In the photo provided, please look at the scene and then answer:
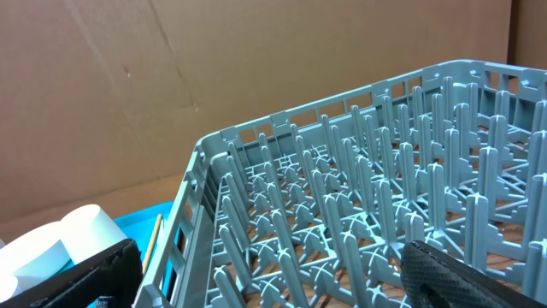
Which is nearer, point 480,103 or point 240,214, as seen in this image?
point 240,214

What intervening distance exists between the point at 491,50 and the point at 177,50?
0.642 meters

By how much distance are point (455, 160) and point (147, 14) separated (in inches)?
21.61

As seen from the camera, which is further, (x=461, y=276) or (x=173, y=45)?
(x=173, y=45)

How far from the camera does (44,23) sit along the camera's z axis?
19.97 inches

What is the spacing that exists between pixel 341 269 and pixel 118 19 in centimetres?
56.0

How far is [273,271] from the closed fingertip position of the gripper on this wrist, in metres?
0.247

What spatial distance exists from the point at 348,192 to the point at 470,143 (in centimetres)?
18.5

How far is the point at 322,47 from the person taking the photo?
551 millimetres

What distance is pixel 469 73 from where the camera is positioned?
45.2 centimetres

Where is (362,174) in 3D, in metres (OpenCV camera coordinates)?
(0.108, 0.026, 0.327)

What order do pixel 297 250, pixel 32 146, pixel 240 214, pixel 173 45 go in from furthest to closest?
1. pixel 32 146
2. pixel 173 45
3. pixel 240 214
4. pixel 297 250

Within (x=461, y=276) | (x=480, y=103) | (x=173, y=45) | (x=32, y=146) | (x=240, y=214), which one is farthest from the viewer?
(x=32, y=146)

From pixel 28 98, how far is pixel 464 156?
79.2 centimetres

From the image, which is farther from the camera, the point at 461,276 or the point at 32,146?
the point at 32,146

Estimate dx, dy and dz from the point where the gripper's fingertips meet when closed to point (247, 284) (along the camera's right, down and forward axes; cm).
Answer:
(-2.5, 10.5, 19.9)

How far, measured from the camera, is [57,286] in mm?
62

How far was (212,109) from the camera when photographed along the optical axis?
0.592 m

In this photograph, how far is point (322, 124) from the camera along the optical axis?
489mm

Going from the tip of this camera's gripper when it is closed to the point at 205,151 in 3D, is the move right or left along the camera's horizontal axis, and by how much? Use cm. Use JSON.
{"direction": "left", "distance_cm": 11.3}

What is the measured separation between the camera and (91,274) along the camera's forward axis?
0.070m

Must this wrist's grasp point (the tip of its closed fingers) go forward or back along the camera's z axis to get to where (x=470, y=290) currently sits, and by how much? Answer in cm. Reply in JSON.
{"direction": "back", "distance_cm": 3.1}

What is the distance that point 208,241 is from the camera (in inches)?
13.80

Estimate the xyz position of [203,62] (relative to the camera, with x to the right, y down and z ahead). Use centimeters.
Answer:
(-13.4, -18.1, 55.1)

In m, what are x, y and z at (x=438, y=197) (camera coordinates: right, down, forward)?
(0.166, 0.044, 0.272)

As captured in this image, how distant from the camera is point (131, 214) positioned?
1.636 feet

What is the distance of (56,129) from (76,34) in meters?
0.213
